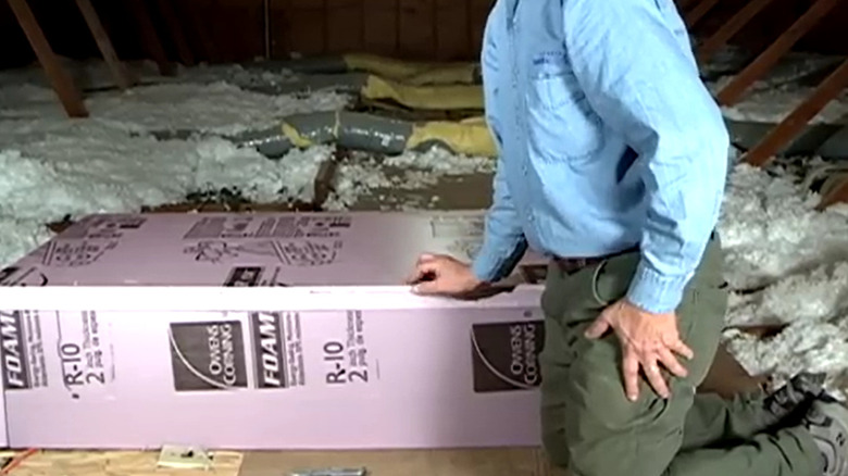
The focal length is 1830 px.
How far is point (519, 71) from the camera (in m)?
3.15
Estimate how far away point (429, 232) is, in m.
4.22
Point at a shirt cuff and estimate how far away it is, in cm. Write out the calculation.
Position in the image: (656, 290)
Opposite edges: (630, 287), (682, 293)
Apparent span = sqrt((682 - 630)**2 + (293 - 287)**2) = 52 px
Actual span ~ 8.5 cm
Depth = focal length * actual span / apparent span = 1830 * 8.5 / 52 = 299.1 cm
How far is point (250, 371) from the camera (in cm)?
375.6
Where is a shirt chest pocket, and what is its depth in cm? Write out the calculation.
Position in the image: (561, 115)
Opposite edges: (540, 67), (581, 158)
Apparent span = sqrt((581 - 540)**2 + (158 - 67)**2) = 100 px
Actual span ~ 16.6 cm
Depth = focal length * actual span / apparent span = 1830 * 16.6 / 100 = 303.8 cm
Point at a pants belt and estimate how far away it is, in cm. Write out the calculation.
Position in the image: (594, 260)
Opposite edges: (558, 266), (714, 235)
Apparent span = sqrt((714 - 558)**2 + (266 - 235)**2) = 159 px
Actual span ~ 27.9 cm
Depth = focal length * actual span / apparent span = 1830 * 27.9 / 159 = 321.1 cm
